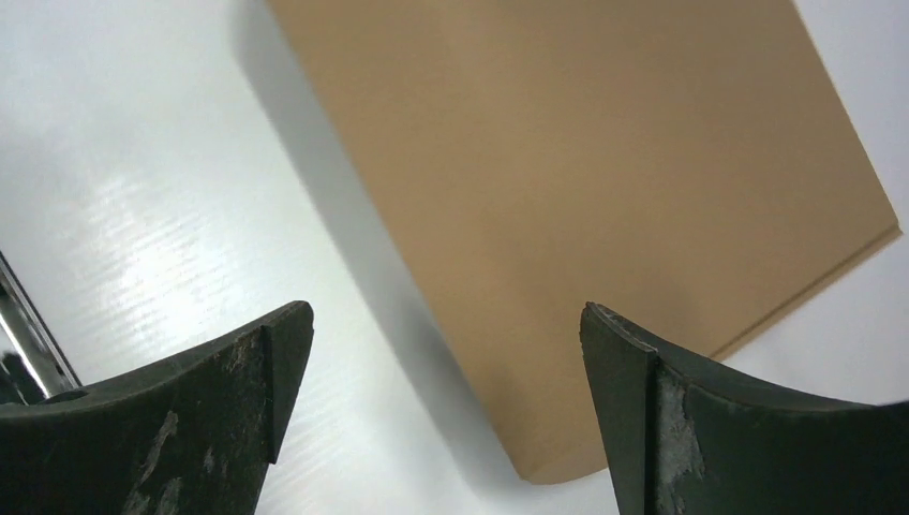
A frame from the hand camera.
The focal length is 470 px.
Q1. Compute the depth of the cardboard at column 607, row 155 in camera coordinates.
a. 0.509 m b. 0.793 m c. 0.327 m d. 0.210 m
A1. d

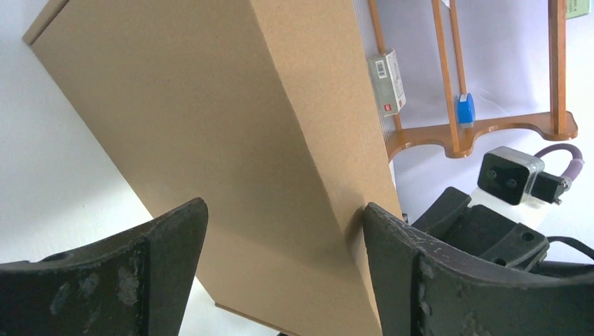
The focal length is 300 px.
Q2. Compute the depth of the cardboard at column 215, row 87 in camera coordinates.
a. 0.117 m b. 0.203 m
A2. a

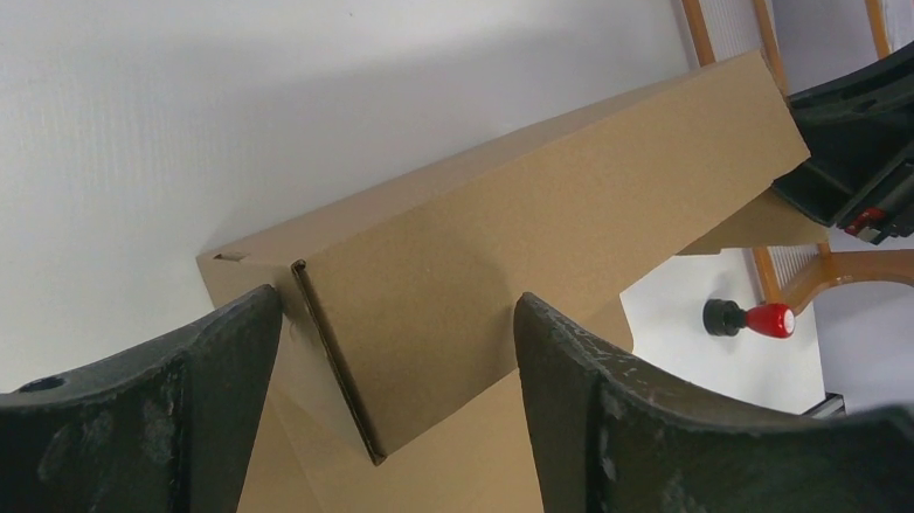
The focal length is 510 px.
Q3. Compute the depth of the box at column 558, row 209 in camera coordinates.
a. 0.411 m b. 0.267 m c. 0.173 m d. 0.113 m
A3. c

